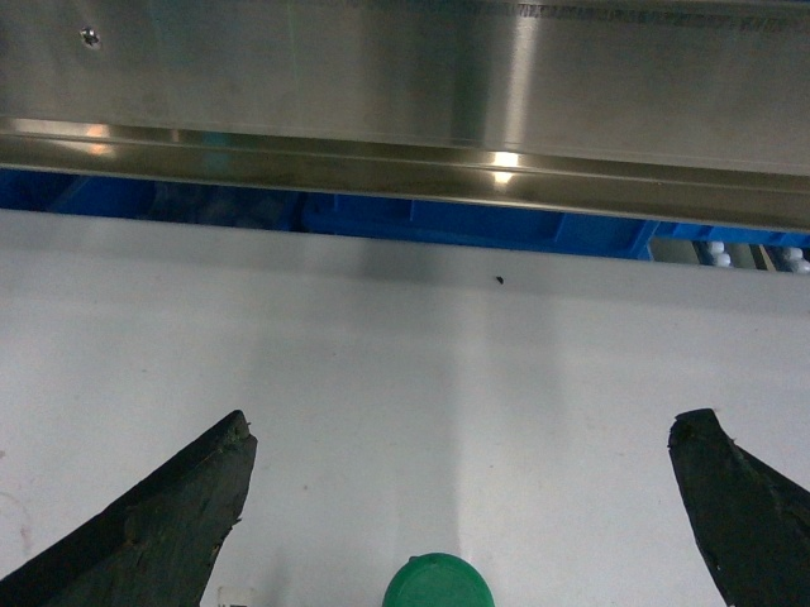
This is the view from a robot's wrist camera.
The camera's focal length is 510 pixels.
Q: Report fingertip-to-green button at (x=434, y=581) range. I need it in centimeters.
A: 9.0
